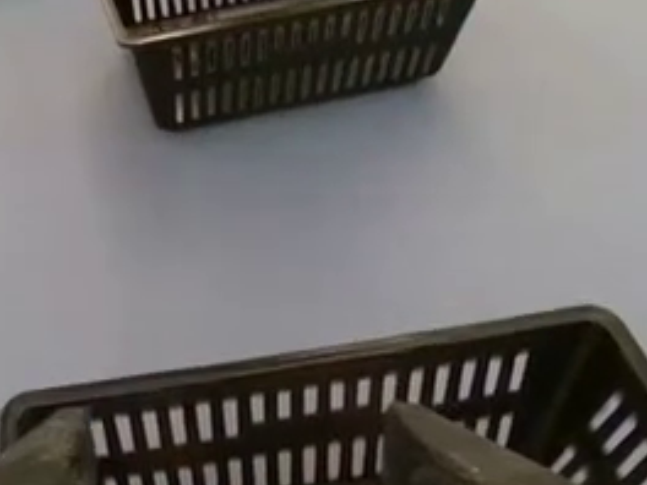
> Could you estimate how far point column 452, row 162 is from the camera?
about 13.4 in
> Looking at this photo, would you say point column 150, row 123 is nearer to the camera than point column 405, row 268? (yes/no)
no
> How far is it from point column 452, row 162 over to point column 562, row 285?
about 2.8 in
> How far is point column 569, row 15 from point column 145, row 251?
about 9.6 in
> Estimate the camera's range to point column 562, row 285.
about 11.6 in
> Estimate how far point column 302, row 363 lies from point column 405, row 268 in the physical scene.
about 4.2 in
